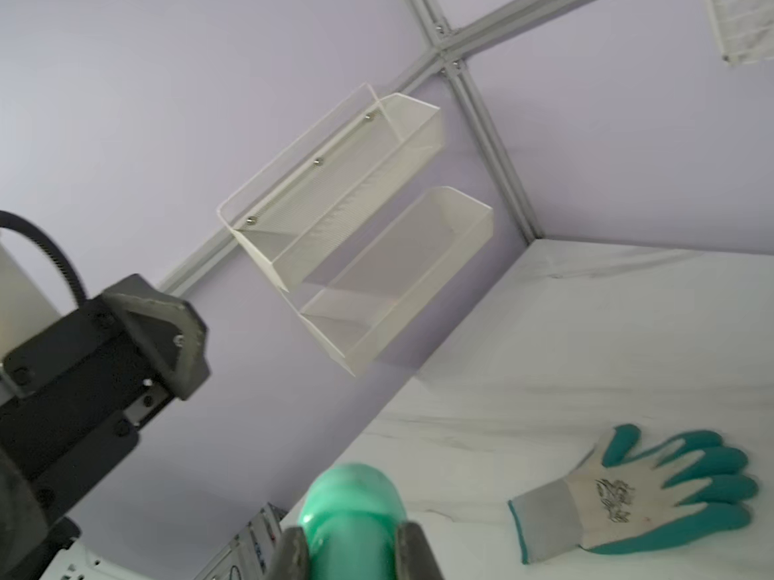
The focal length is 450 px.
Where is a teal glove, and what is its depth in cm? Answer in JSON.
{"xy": [654, 499], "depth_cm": 43.9}
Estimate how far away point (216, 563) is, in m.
0.786
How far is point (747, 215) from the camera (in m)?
0.585
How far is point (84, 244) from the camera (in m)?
0.624
